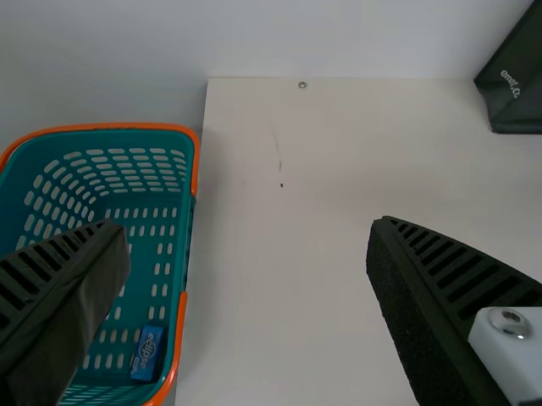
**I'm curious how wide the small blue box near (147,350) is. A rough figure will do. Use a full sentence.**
A gripper closing on the small blue box near (147,350) needs an opening of about 38 mm.

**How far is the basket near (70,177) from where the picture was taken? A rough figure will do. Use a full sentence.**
Along the camera's viewing axis, the basket near (70,177) is 549 mm out.

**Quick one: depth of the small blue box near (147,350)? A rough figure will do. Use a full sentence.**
The depth at the small blue box near (147,350) is 500 mm.

